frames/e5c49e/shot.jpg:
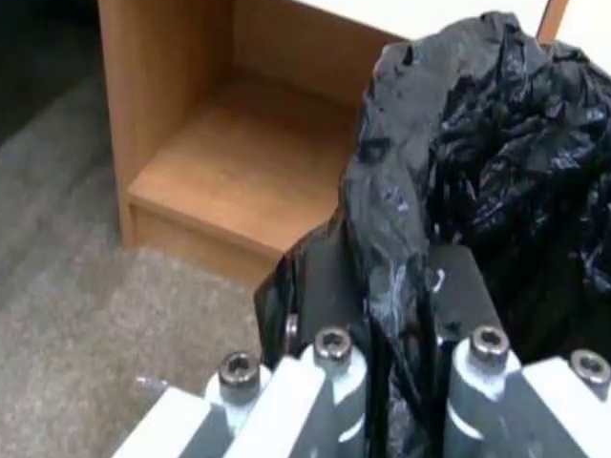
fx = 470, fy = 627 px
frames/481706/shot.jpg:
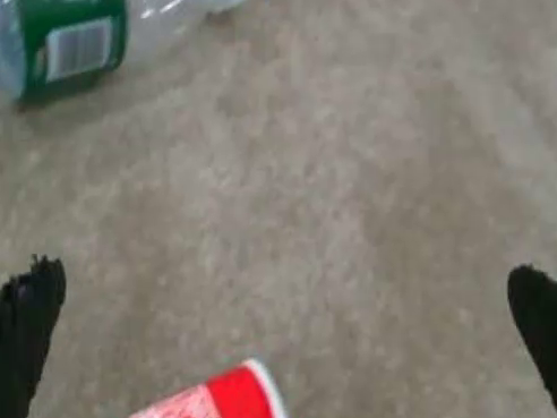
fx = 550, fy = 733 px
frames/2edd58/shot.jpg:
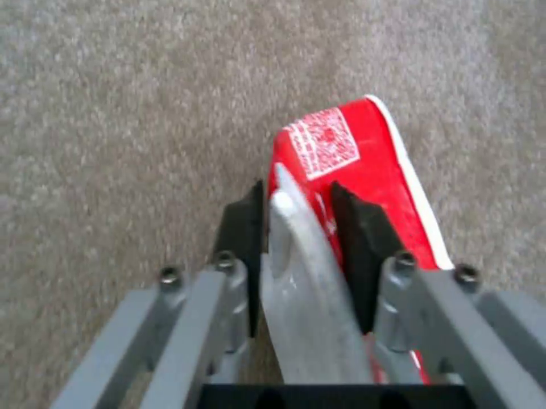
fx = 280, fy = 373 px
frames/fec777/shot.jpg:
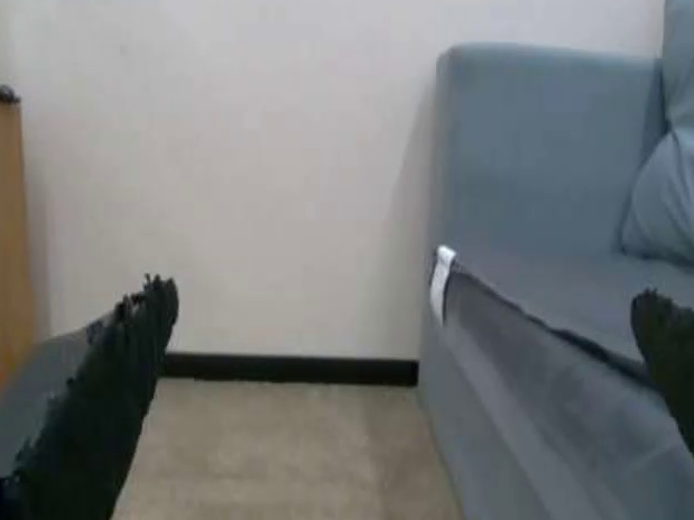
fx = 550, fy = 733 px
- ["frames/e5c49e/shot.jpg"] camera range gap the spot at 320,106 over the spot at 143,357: 227 millimetres
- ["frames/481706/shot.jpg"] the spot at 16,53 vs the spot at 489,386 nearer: the spot at 16,53
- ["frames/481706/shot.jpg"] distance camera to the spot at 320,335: 285 millimetres
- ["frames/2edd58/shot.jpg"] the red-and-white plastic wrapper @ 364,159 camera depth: 135 millimetres
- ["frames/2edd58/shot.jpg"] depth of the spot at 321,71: 174 millimetres
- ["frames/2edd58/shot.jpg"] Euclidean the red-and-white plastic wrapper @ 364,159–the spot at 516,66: 181 millimetres
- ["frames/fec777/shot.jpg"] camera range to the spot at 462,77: 1051 millimetres
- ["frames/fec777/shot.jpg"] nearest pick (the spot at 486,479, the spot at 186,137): the spot at 486,479
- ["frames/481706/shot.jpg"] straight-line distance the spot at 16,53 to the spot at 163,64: 89 millimetres
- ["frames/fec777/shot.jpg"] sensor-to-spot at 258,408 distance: 1138 millimetres
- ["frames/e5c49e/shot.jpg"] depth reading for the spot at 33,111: 724 millimetres
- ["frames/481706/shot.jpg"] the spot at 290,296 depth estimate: 288 millimetres
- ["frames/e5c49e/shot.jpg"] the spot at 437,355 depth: 90 millimetres
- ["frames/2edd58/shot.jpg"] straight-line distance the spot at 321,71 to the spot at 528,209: 157 millimetres
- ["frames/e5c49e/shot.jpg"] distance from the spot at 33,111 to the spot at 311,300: 757 millimetres
